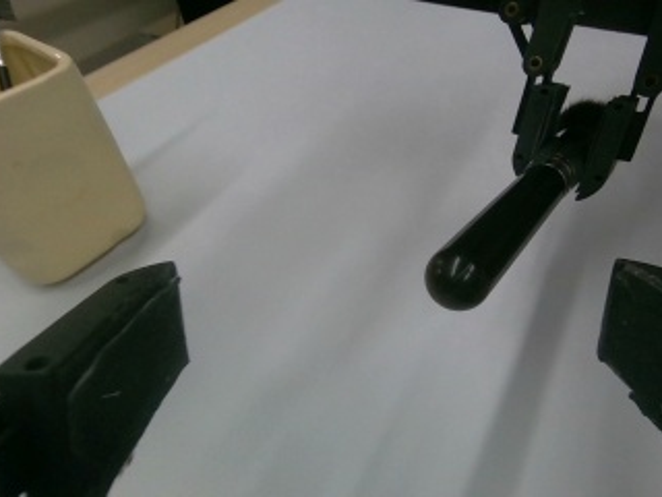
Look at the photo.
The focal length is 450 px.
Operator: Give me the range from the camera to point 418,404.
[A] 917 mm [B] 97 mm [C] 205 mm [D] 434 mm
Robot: C
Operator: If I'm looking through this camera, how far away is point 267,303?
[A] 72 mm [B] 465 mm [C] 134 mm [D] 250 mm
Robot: D
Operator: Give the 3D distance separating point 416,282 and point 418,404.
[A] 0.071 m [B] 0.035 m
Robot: A
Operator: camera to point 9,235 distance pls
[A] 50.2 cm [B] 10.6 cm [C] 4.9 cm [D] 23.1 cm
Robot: D
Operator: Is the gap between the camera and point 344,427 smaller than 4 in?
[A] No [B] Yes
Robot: A
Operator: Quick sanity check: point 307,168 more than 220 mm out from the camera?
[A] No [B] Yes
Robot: B
